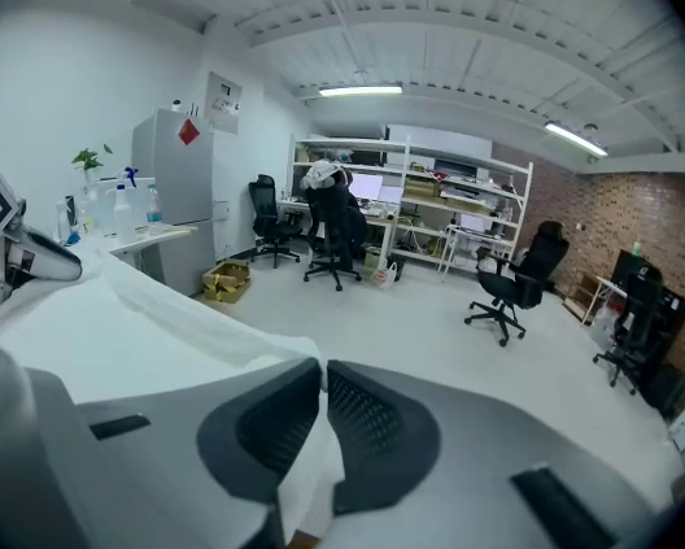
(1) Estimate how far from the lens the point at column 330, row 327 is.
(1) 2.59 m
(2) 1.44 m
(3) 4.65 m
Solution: (2)
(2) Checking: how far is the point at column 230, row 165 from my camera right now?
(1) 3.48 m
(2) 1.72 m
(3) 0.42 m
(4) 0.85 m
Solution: (2)
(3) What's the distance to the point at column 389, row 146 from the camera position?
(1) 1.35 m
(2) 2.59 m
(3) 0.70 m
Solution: (2)
